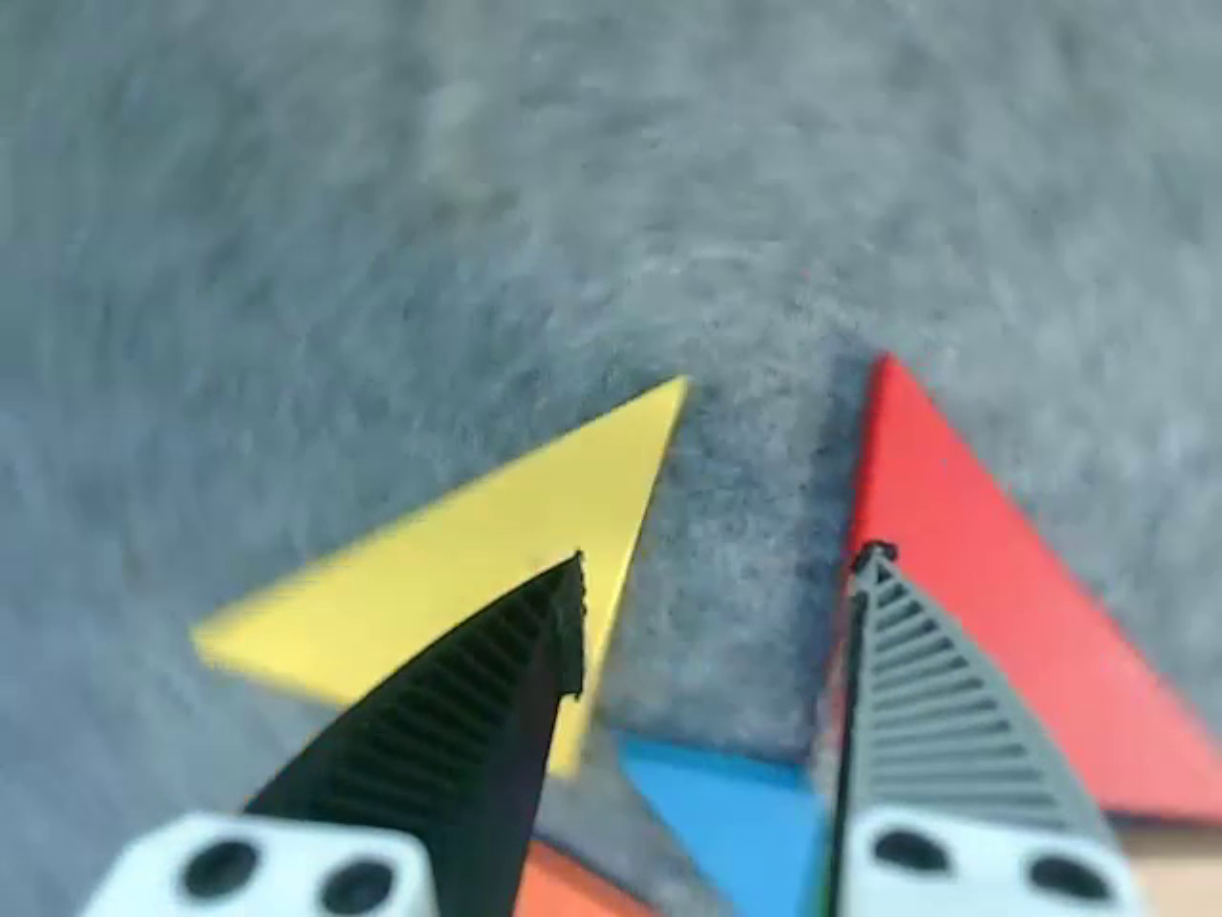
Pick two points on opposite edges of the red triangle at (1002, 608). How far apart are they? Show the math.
Actual span ~ 7.4 cm
Edge pixels: (865, 445), (1179, 818)
Span in the image = sqrt((1179 - 865)**2 + (818 - 445)**2) = 488 px
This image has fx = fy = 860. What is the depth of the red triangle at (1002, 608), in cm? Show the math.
Distance from the camera = focal length * actual span / span in the image = 860 * 7.4 / 488 = 13.0 cm
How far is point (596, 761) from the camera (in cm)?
15.0
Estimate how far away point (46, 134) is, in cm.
14.4
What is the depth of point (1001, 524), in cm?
12.8
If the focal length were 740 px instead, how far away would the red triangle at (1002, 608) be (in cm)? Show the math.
Distance from the camera = focal length * actual span / span in the image = 740 * 7.4 / 488 = 11.2 cm
